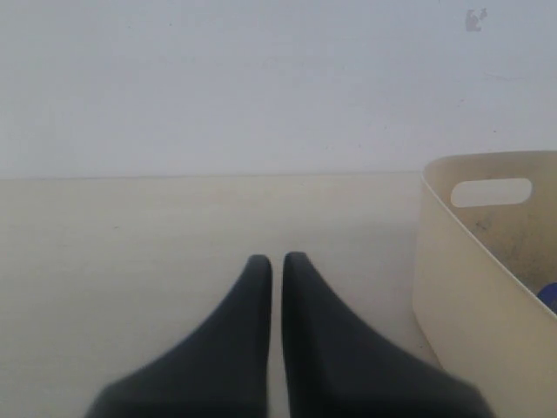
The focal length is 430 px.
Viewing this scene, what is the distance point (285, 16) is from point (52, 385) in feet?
1.614

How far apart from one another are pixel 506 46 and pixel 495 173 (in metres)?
0.322

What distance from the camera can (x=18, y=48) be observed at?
597mm

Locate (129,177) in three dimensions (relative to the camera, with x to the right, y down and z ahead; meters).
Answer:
(-0.241, -0.020, 0.701)

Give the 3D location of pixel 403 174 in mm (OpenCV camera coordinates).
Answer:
(205, -24, 695)

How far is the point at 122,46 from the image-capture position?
597 mm

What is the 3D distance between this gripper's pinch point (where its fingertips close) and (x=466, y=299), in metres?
0.208

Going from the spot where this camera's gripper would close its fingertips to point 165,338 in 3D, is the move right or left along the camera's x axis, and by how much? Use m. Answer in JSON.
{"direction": "left", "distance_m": 0.100}

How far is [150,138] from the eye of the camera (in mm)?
669

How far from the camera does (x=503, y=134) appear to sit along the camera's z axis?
0.678 meters

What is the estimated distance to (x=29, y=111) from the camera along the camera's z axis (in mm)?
646

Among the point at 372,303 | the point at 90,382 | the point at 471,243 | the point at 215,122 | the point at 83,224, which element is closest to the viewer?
the point at 471,243

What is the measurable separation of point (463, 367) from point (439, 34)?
45.8cm

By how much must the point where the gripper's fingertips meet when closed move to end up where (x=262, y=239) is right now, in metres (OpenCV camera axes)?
(-0.019, 0.029, 0.400)

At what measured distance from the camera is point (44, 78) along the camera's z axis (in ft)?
2.034

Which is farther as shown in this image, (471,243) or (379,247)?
(379,247)

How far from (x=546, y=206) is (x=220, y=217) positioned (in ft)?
1.213

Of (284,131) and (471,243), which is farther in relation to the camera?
(284,131)

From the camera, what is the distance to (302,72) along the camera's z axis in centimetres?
61.9

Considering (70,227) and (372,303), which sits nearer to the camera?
(372,303)

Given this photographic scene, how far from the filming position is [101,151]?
0.678 m

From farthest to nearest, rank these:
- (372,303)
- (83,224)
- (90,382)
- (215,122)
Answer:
(215,122) → (83,224) → (372,303) → (90,382)

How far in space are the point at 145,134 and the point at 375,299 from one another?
43.1cm

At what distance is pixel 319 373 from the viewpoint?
0.205 ft

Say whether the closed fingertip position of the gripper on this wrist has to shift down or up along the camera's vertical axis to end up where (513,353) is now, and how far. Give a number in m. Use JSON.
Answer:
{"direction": "down", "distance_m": 0.058}

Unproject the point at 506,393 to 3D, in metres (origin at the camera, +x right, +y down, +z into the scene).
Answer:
(0.133, 0.118, 0.251)

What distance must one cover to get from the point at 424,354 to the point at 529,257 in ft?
0.576
